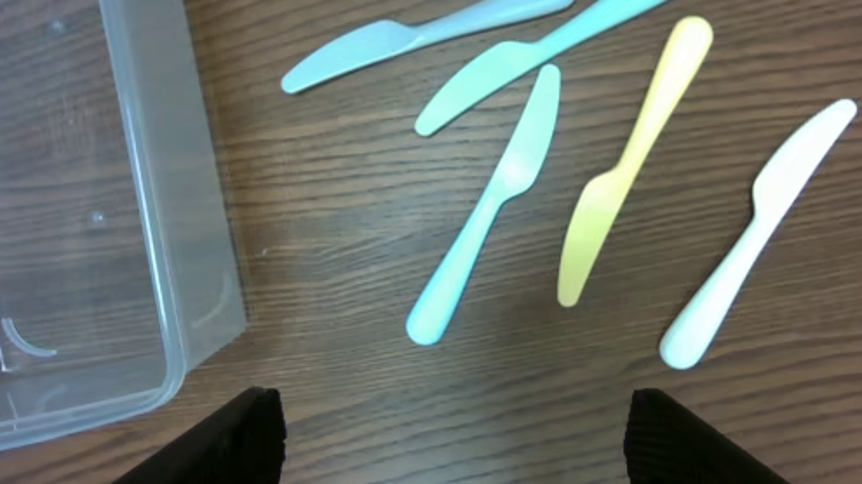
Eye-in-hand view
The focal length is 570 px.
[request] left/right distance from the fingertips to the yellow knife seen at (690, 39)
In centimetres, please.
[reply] Right 13.3 cm.
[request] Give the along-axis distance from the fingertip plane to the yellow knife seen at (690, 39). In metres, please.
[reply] 0.248 m.
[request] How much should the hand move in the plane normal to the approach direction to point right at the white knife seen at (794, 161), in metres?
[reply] Right 0.189 m; down 0.030 m.
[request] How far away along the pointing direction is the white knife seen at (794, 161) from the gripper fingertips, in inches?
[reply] 8.6 in.
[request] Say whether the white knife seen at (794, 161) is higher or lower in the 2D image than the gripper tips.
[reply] Higher.
